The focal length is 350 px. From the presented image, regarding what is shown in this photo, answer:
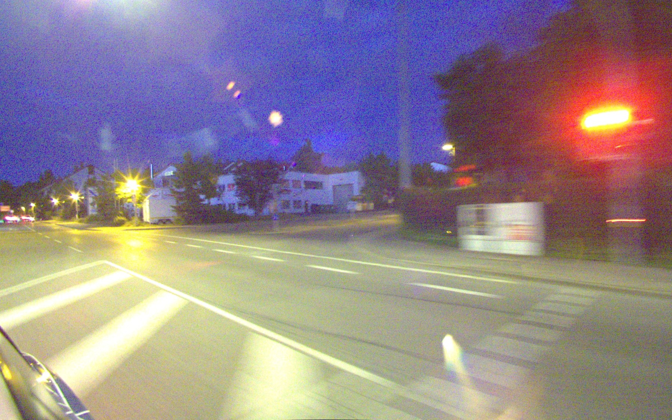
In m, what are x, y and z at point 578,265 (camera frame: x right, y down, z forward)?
(5.64, 1.26, 7.97)

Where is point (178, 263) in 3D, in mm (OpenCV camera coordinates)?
(-4660, 1628, 10696)

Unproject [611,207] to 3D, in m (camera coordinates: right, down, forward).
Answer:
(6.83, -0.04, 8.48)

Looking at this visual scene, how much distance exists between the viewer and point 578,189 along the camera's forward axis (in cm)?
905

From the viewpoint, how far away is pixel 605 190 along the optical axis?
8.64m

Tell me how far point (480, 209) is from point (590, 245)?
2.90 m

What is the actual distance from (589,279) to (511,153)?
20481 mm

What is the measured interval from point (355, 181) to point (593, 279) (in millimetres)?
51479

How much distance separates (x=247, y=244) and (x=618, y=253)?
13333mm

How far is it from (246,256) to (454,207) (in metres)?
7.50

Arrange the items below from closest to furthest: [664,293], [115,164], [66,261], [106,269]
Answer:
[664,293] < [106,269] < [66,261] < [115,164]

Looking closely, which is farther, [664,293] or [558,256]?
[558,256]

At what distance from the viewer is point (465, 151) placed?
20649mm

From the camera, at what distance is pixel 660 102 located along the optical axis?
385 inches

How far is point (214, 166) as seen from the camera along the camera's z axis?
110ft

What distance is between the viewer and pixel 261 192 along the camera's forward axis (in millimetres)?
36404

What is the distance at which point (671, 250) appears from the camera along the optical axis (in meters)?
7.62

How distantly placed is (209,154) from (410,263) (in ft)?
95.7

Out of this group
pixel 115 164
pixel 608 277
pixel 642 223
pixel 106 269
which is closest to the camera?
pixel 608 277

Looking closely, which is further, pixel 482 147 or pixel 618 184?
pixel 482 147

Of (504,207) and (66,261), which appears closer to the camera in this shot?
(504,207)

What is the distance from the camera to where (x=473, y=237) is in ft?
36.0

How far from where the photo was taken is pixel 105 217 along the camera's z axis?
4132cm
